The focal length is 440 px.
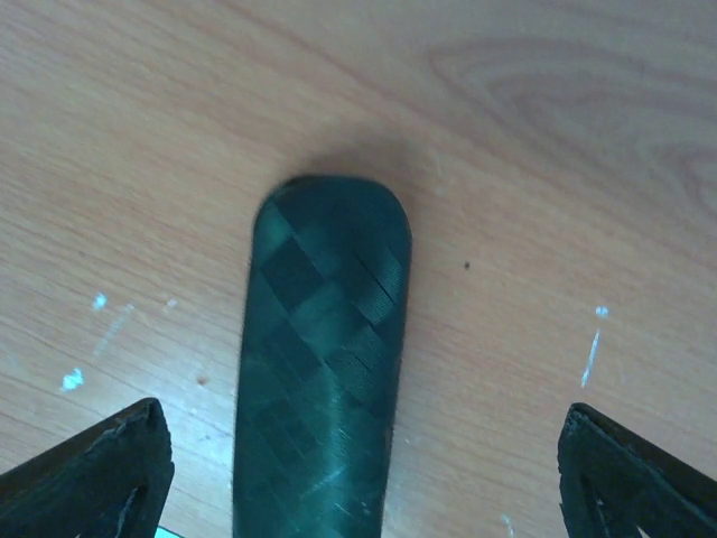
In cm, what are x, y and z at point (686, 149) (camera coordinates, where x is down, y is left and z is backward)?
(-4.3, -12.1, -16.0)

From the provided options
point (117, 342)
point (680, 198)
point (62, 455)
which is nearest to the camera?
point (62, 455)

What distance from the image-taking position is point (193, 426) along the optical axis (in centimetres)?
18.9

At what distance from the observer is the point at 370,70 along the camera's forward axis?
163 millimetres

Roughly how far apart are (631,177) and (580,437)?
4.62 inches

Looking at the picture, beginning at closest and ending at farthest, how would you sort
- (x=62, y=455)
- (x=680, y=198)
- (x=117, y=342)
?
(x=62, y=455) → (x=680, y=198) → (x=117, y=342)

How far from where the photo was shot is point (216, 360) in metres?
0.184

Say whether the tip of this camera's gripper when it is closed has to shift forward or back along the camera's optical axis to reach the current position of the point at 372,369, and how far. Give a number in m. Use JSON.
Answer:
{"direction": "forward", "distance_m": 0.044}

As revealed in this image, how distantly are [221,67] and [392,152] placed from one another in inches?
2.87

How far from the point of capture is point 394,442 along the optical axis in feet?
0.604

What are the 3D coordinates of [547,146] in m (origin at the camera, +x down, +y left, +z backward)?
(-0.045, -0.071, -0.163)

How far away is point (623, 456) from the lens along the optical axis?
0.072 metres

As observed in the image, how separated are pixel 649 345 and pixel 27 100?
0.265 metres

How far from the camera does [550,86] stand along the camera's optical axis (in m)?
0.160

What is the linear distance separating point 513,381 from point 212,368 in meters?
0.125

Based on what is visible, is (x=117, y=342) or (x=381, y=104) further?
(x=117, y=342)

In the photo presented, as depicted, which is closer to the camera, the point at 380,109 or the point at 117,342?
the point at 380,109

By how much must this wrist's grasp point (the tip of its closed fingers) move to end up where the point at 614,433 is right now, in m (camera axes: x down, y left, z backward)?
(-0.003, -0.044, 0.019)

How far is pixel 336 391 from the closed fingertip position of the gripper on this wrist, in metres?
0.046

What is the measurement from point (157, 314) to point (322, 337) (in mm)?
84

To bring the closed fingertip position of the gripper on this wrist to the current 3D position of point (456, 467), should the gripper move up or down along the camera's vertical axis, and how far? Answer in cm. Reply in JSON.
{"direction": "down", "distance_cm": 5.2}

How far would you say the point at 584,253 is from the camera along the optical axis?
0.550 feet

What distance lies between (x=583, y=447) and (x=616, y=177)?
0.383ft

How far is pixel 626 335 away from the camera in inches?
6.74

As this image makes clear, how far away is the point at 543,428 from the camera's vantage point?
7.05 inches

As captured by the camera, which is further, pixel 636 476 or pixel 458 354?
pixel 458 354

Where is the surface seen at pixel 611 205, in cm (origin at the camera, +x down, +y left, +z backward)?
(-2.3, -9.6, -16.4)
